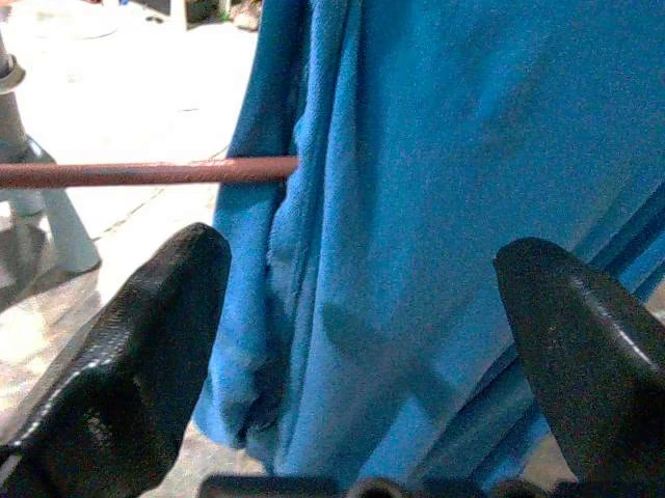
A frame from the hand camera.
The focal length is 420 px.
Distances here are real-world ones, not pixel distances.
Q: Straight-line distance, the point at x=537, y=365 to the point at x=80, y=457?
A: approx. 79 millimeters
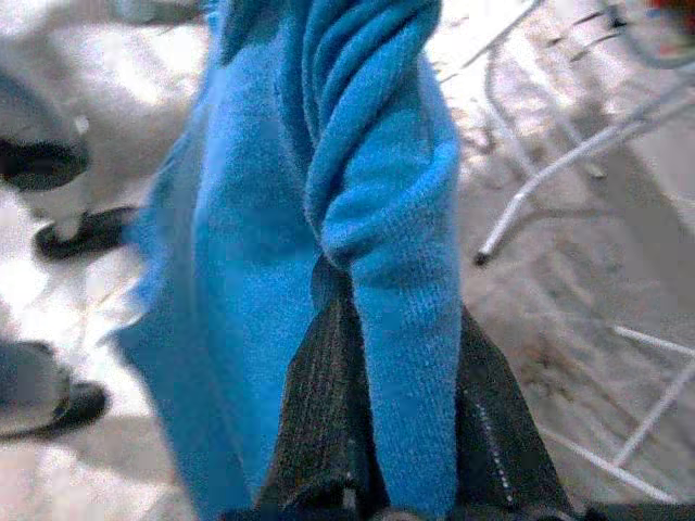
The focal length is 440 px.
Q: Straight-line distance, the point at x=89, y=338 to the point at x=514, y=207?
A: approx. 903 millimeters
